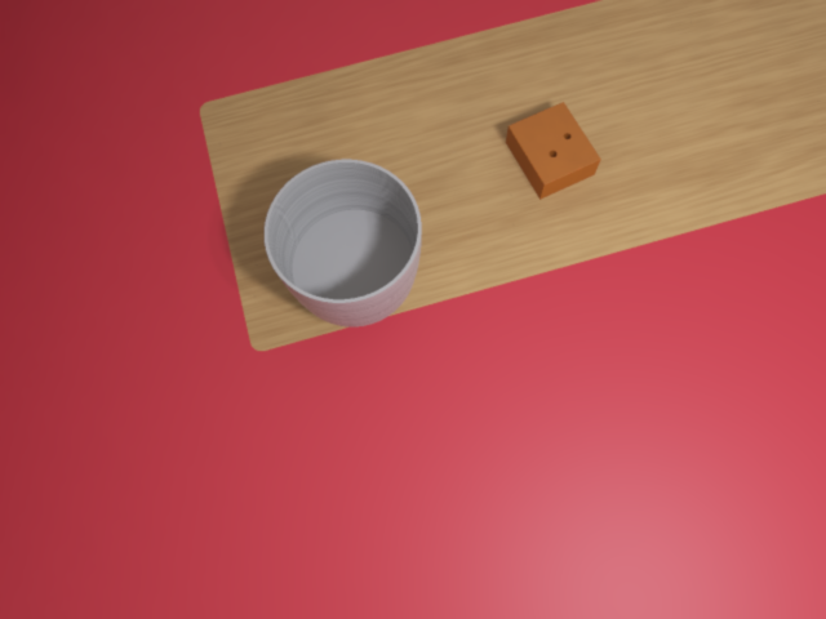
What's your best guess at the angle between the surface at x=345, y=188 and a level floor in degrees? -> 85
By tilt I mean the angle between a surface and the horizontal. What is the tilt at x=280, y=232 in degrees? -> 86
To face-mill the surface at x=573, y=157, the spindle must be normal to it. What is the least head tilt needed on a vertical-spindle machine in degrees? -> 0
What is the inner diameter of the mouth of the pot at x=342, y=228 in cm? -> 11.0
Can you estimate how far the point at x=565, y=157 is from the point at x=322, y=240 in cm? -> 21.3
